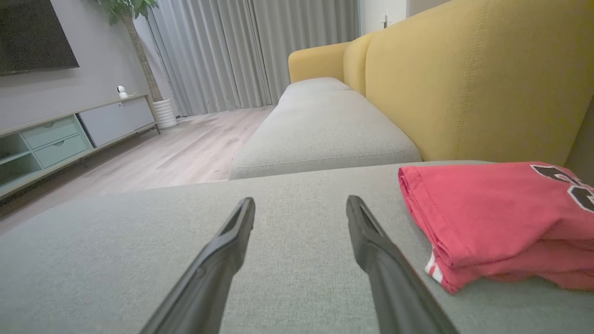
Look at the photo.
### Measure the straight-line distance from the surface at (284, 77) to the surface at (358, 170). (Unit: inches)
It's about 134.8 inches.

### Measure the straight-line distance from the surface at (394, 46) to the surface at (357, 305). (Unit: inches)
It's about 38.6 inches.

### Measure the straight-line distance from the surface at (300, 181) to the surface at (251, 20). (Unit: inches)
It's about 142.0 inches.

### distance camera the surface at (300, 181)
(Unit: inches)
16.5 inches, roughly.

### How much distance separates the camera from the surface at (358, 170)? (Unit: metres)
Approximately 0.446 metres.

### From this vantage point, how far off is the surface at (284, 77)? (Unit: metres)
It's 3.448 metres away.

